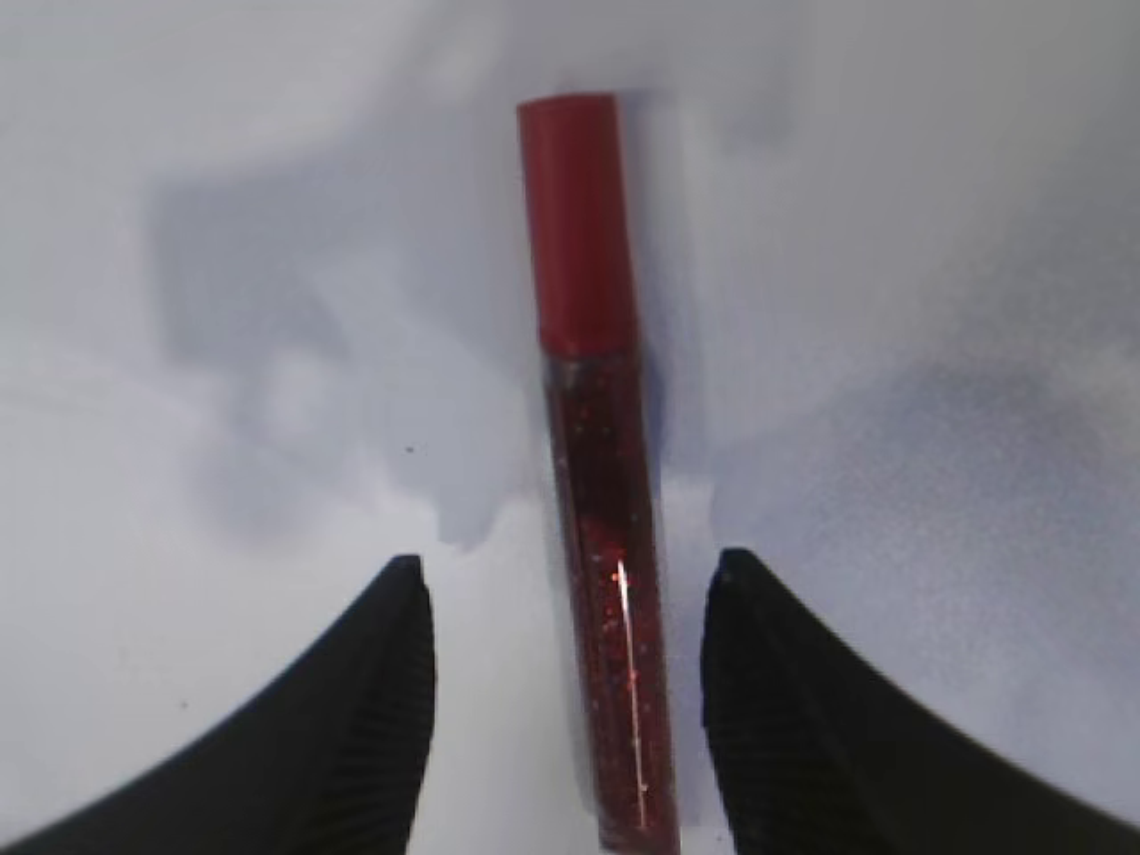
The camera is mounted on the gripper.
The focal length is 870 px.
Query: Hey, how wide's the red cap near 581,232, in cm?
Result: 1.2
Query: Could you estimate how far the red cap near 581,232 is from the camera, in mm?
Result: 109
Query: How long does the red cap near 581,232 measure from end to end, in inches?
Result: 1.3
